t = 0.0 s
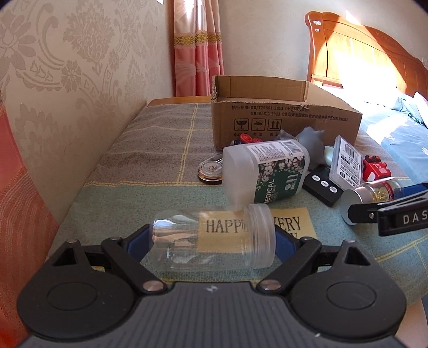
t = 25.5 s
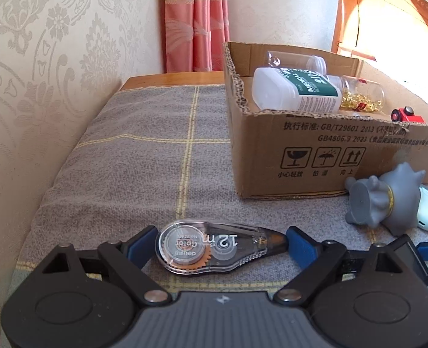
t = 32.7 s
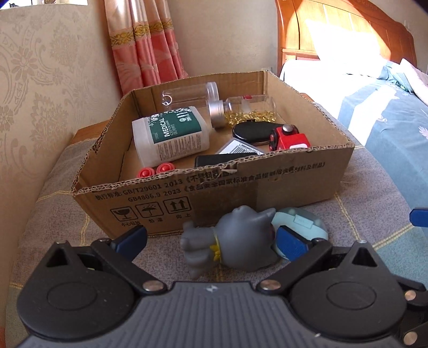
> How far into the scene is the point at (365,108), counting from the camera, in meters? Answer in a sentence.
Seen from the camera, the point at (365,108) lies at a depth of 0.568 meters.
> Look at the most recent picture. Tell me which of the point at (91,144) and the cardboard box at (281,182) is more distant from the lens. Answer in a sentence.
Of the two, the point at (91,144) and the cardboard box at (281,182), the farther is the point at (91,144).
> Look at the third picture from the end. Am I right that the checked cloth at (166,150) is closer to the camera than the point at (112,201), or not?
No
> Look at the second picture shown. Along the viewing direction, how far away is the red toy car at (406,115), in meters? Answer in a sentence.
Looking through the camera, the red toy car at (406,115) is about 0.173 meters away.
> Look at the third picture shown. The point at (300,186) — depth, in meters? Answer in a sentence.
Measured from the camera, the point at (300,186) is 0.165 meters away.
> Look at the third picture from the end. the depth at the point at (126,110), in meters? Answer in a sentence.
The point at (126,110) is at a depth of 0.395 meters.
